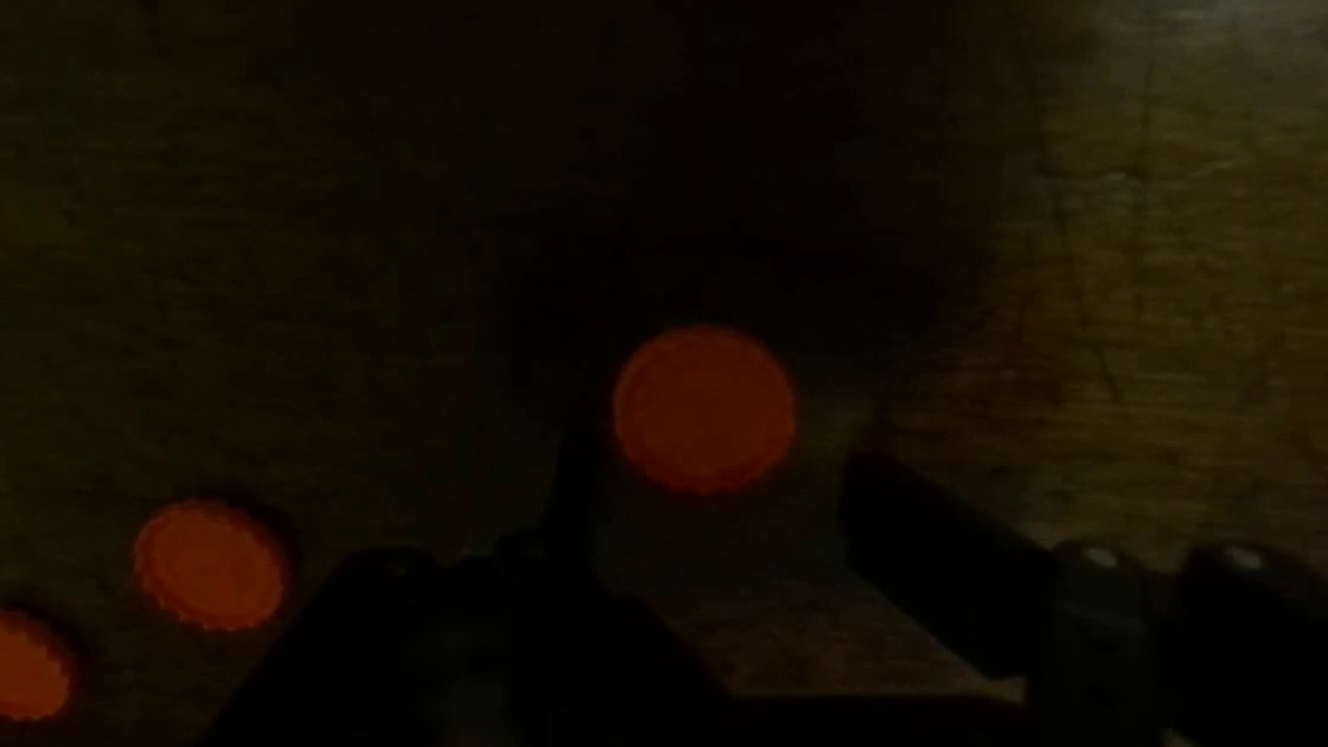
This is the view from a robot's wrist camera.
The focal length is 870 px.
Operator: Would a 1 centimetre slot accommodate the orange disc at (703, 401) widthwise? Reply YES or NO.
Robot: NO
